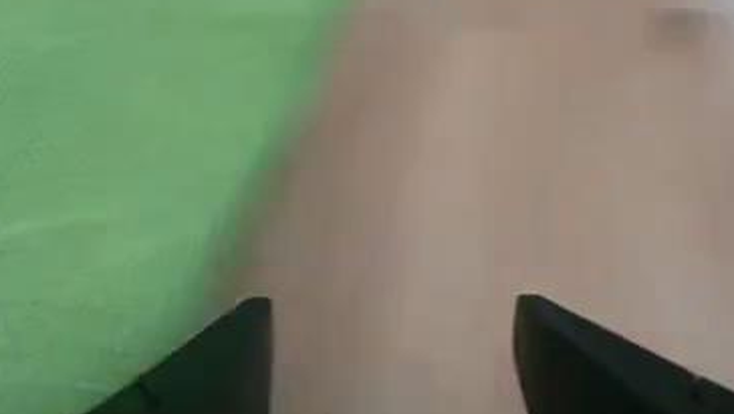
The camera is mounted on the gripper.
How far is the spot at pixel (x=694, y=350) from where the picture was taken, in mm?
about 146 millimetres
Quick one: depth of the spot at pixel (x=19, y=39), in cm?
about 16.8 centimetres
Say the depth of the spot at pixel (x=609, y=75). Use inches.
about 7.7 inches
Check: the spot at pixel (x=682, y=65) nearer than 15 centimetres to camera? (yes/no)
no
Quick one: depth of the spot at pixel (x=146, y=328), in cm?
about 12.8 centimetres
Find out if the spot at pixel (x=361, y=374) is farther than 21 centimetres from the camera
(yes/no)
no
